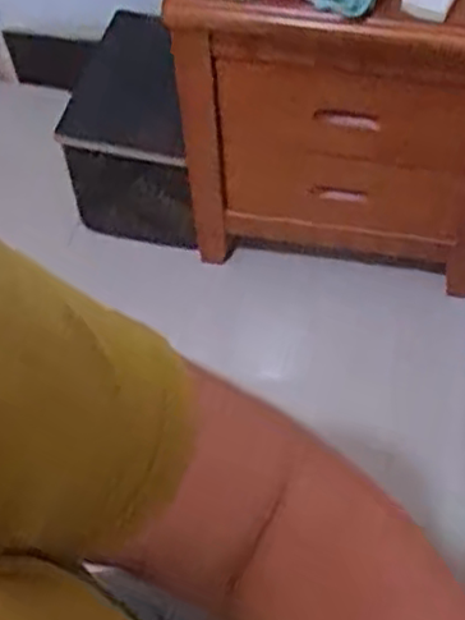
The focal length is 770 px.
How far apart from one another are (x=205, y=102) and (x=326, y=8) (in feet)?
0.771

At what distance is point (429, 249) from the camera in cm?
128.1

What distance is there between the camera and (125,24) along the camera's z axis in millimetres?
1493

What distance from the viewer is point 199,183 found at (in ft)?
4.218

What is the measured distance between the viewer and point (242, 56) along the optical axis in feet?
3.508

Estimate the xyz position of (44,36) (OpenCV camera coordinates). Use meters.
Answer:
(-0.368, -0.531, 1.614)

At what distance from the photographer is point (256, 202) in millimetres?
1280

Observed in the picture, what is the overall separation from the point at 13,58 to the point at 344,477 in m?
1.520

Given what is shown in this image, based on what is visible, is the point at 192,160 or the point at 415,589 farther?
the point at 192,160

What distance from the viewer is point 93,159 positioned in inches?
52.53

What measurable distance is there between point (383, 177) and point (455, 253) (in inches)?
7.81

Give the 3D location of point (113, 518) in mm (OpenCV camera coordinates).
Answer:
(-40, 69, 253)

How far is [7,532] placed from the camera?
231mm

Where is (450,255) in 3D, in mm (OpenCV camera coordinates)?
(358, -88, 1271)

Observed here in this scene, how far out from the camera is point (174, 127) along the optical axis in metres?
1.583

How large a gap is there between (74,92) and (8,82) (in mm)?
147

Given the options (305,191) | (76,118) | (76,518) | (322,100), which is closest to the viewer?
(76,518)

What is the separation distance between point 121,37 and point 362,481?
1370mm

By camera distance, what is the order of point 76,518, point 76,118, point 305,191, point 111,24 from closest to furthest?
point 76,518
point 305,191
point 111,24
point 76,118

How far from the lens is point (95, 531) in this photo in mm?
250

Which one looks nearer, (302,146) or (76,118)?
(302,146)

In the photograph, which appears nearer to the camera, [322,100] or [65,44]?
[322,100]

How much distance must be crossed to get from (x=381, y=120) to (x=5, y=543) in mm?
962
